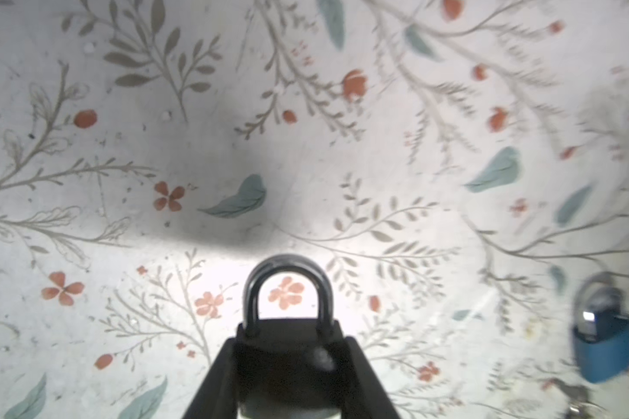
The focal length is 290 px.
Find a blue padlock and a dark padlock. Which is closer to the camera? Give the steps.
Blue padlock: pixel (603, 327), depth: about 18.5 cm
Dark padlock: pixel (289, 356), depth: about 8.4 cm
Depths: 8.4 < 18.5
Closer to the camera: dark padlock
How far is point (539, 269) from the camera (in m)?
0.17
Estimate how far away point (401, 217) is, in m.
0.14
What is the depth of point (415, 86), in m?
0.13
